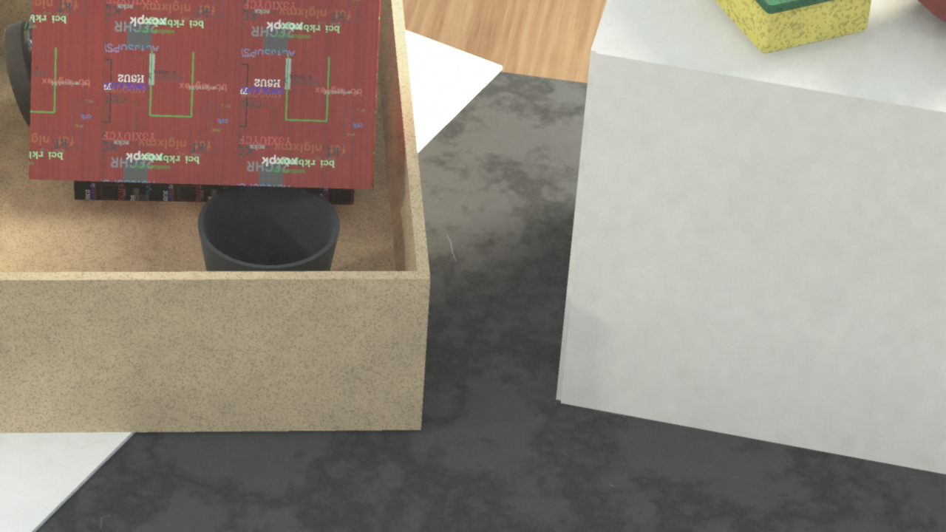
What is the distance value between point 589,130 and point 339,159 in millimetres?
188

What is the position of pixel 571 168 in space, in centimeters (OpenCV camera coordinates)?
(6.8, -6.7, 207.7)

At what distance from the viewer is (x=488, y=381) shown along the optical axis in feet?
6.233

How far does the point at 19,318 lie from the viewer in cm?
177.7

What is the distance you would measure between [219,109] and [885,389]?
17.31 inches

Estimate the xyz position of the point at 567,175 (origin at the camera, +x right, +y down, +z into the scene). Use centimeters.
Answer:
(6.5, -6.2, 207.1)

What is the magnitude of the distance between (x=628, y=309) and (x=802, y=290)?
0.355 feet

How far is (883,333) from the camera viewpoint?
1800mm

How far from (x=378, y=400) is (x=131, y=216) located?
0.259m

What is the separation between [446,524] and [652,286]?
0.189 meters

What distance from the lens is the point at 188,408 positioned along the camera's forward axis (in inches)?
72.12

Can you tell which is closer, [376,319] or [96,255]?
[376,319]

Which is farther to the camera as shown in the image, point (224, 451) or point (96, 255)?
point (96, 255)

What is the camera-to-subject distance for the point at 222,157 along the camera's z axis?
1858 millimetres

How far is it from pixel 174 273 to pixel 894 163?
42.2 cm

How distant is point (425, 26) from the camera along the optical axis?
3318 mm

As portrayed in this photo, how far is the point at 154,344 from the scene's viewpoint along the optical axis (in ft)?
5.898

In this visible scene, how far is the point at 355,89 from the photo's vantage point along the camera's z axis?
1.862m

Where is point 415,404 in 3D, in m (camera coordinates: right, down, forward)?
(-0.035, 0.084, 1.843)

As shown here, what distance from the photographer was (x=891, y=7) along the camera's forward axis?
177.5cm
